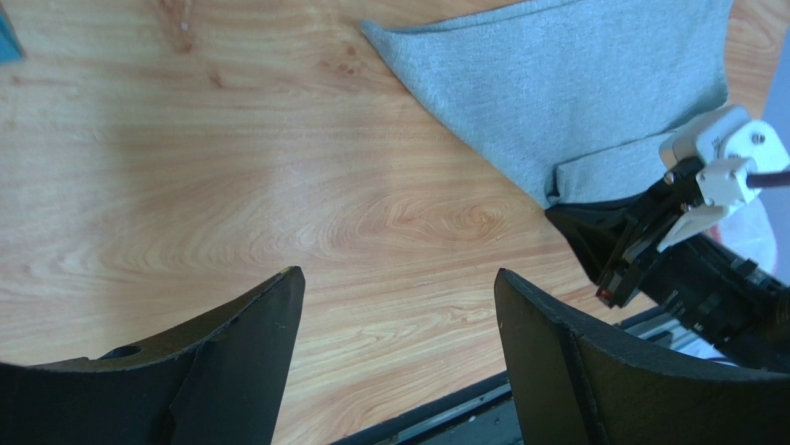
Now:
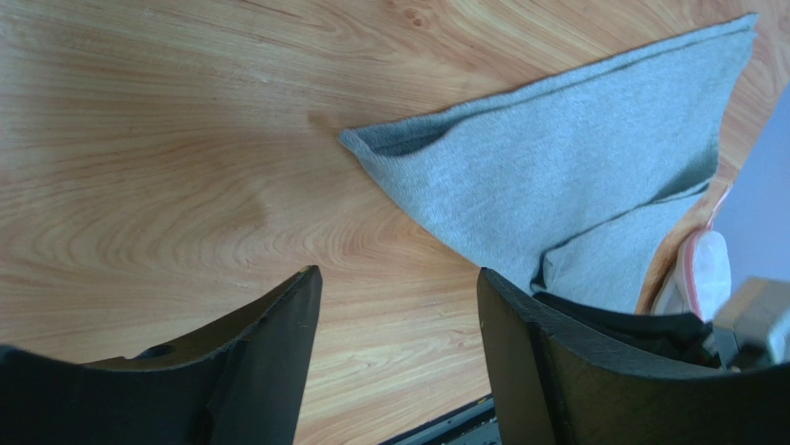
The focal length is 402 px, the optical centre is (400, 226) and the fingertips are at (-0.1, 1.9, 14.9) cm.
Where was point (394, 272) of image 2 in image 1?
[381, 258]
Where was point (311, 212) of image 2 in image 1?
[300, 218]
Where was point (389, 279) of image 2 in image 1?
[378, 264]
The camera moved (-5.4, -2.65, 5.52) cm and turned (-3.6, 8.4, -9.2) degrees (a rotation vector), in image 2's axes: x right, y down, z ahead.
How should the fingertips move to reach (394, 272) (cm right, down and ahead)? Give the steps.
Match in image 1: (381, 258)
Lens distortion: small
With the camera's turn undone = (381, 258) rotated by (3.6, -8.4, 9.2) degrees = (319, 225)
Parallax in x = 319 - 394 = -75 px
Pixels from centre = 319 - 400 = -81 px
Depth = (focal length * move right - pixels from centre * move ahead) / parallax = (402 * (-5.4) - (-81) * 5.52) / (-75) = (-2170.8 - (-447.12)) / (-75) = -1723.68 / (-75) = 23.0 cm
Right of the camera = (x - centre x) * depth / focal length = (394 - 400) * 23.0 / 402 = -0.3 cm
Down from the camera = (y - centre y) * depth / focal length = (272 - 226) * 23.0 / 402 = 2.6 cm
From the fingertips = (right, down, depth) - fingertips = (-0.3, 2.6, 23.0) - (-0.1, 1.9, 14.9) = (-0.2, 0.7, 8.1) cm
Between the fingers? no
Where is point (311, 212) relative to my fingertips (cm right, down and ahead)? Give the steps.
Match in image 1: (300, 218)
Lens distortion: small
With the camera's turn undone = (300, 218) rotated by (3.6, -8.4, 9.2) degrees = (239, 170)
Parallax in x = 239 - 311 = -72 px
Pixels from centre = 239 - 400 = -161 px
Depth = (focal length * move right - pixels from centre * move ahead) / parallax = (402 * (-5.4) - (-161) * 5.52) / (-72) = (-2170.8 - (-888.72)) / (-72) = -1282.08 / (-72) = 17.8 cm
Right of the camera = (x - centre x) * depth / focal length = (311 - 400) * 17.8 / 402 = -3.9 cm
Down from the camera = (y - centre y) * depth / focal length = (212 - 226) * 17.8 / 402 = -0.6 cm
From the fingertips = (right, down, depth) - fingertips = (-3.9, -0.6, 17.8) - (-0.1, 1.9, 14.9) = (-3.8, -2.5, 2.9) cm
Between the fingers? no
